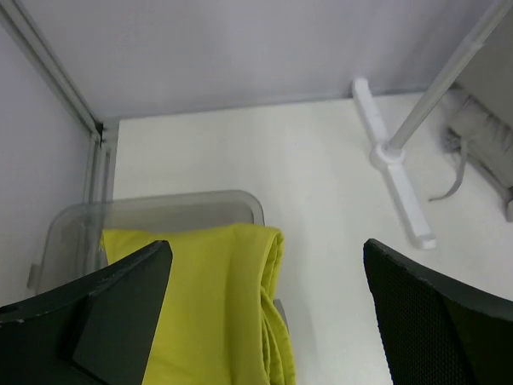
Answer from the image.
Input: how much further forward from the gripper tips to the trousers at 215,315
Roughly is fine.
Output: The trousers at 215,315: 9 cm.
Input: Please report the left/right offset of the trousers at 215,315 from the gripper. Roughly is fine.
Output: Best guess: 6 cm to the left.
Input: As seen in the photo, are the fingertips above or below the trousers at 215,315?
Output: The fingertips appear above the trousers at 215,315 in the photo.
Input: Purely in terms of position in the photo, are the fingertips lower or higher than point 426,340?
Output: In the photo, the fingertips appear higher than point 426,340.
